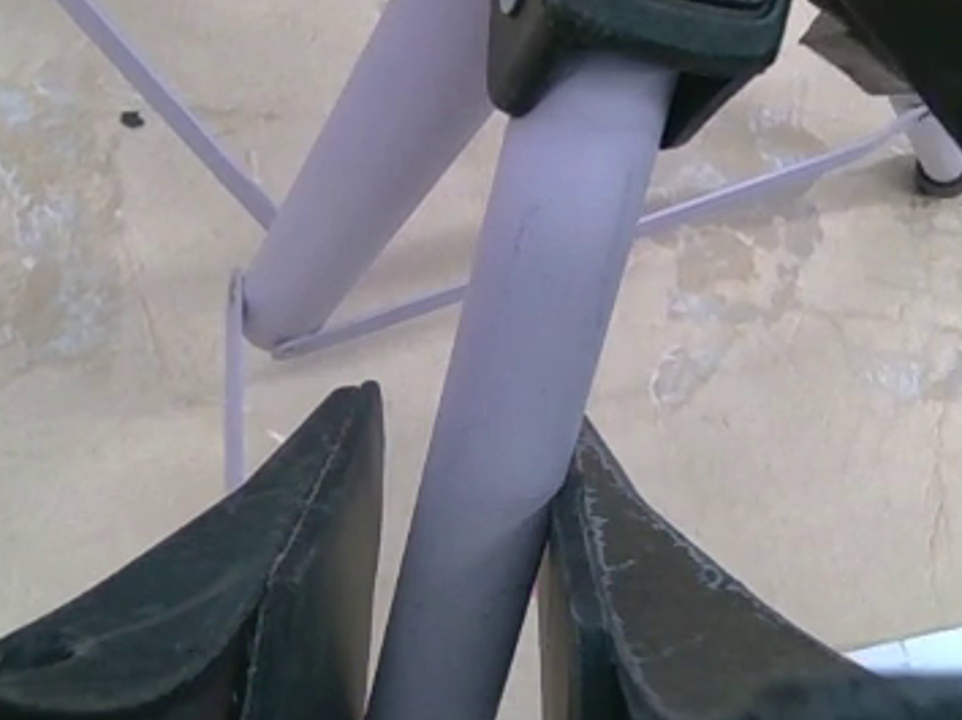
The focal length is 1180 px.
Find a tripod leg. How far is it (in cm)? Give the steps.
Location: (580, 142)
Edge pixels: (433, 447), (562, 483)
Size in pixels = √((562 - 433)² + (483 - 447)²) = 134 px
Physical size ≈ 1.2 cm
Distance from the camera = focal length × physical size / size in pixels = 1180 × 1.2 / 134 = 10.6 cm
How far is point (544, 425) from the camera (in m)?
0.11
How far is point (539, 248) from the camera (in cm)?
10.1
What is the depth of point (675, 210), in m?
0.35
